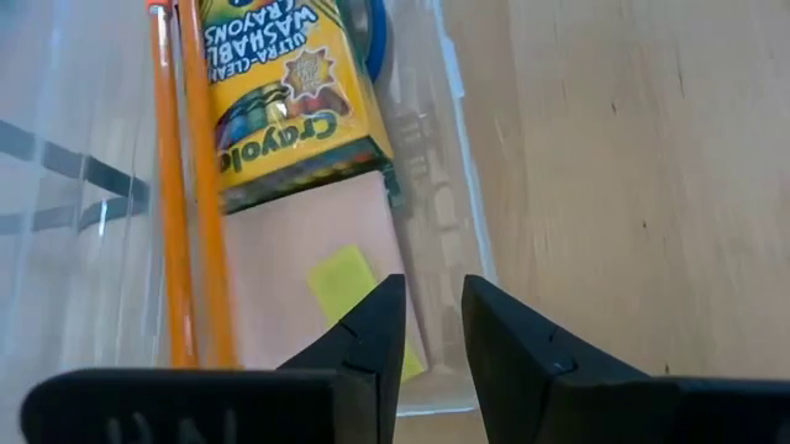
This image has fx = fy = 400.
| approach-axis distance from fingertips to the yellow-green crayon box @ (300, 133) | 4.9 centimetres. |
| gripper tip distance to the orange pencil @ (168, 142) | 12.3 centimetres. |
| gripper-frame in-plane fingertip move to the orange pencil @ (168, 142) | 10.1 centimetres left, 3.3 centimetres up. |
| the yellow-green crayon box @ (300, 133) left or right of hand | Left. |
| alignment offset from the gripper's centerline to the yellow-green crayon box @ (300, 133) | 4.5 centimetres left, 3.7 centimetres up. |
